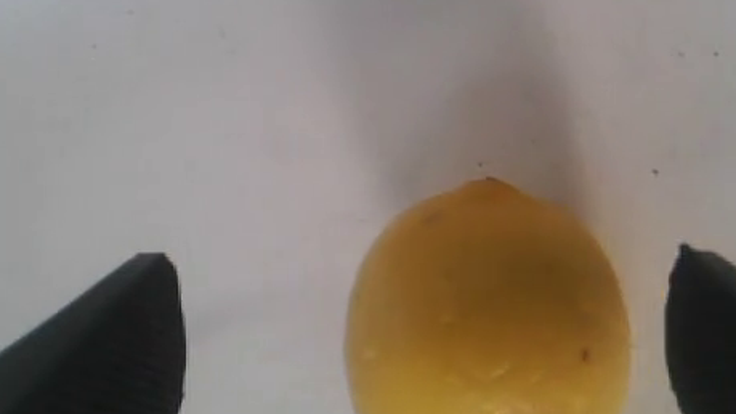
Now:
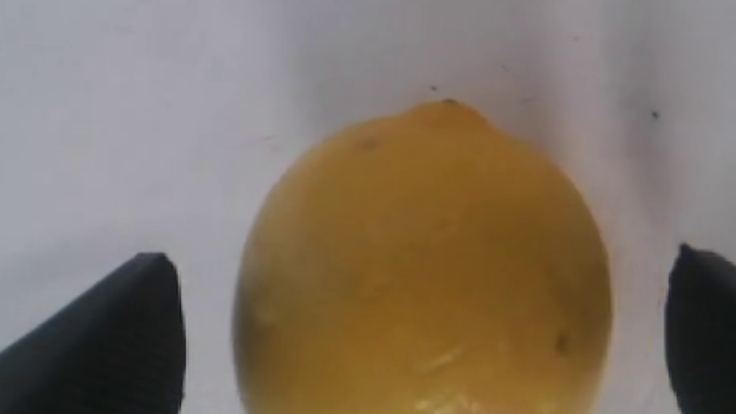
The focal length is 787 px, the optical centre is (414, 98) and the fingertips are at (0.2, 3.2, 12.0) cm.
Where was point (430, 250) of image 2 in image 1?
[478, 293]
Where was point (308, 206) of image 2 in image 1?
[390, 268]
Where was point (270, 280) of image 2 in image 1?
[369, 326]
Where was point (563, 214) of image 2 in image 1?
[582, 259]
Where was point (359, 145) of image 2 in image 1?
[424, 220]
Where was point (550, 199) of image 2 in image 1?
[572, 249]
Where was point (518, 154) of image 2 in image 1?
[540, 218]
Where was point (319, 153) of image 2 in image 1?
[396, 229]
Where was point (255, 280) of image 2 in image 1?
[359, 327]
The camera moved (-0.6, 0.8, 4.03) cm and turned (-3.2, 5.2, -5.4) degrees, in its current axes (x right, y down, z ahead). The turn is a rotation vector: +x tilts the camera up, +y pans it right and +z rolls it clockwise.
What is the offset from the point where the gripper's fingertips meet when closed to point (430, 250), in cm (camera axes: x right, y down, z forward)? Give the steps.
Same point in image 1: (478, 293)
Lens distortion: small
With the camera's turn undone = (478, 293) rotated by (3.2, -5.2, 5.4) degrees = (390, 248)
Shift in x = 390 - 430 = -40 px
Pixels from centre = 390 - 414 = -24 px
Depth = (focal length * move right - pixels from centre * move ahead) / shift = (787 * (-0.6) - (-24) * 4.03) / (-40) = (-472.2 - (-96.72)) / (-40) = -375.48 / (-40) = 9.4 cm
Right of the camera = (x - centre x) * depth / focal length = (430 - 414) * 9.4 / 787 = 0.2 cm
Down from the camera = (y - centre y) * depth / focal length = (250 - 98) * 9.4 / 787 = 1.8 cm
From the fingertips = (right, down, depth) - fingertips = (0.2, 1.8, 9.4) - (0.2, 3.2, 12.0) = (0.0, -1.4, -2.6) cm
If I closed now, would that point be between the fingertips? no
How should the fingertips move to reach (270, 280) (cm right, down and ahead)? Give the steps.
Same point in image 1: (369, 326)
Lens distortion: small
With the camera's turn undone = (369, 326) rotated by (3.2, -5.2, 5.4) degrees = (279, 273)
Shift in x = 279 - 270 = 9 px, too small to triangulate
Depth ≈ 10.0 cm
Right of the camera = (x - centre x) * depth / focal length = (270 - 414) * 10.0 / 787 = -1.8 cm
Down from the camera = (y - centre y) * depth / focal length = (280 - 98) * 10.0 / 787 = 2.3 cm
From the fingertips = (right, down, depth) - fingertips = (-1.8, 2.3, 10.0) - (0.2, 3.2, 12.0) = (-2.0, -0.9, -2.0) cm
If I closed now, would that point be between the fingertips? maybe
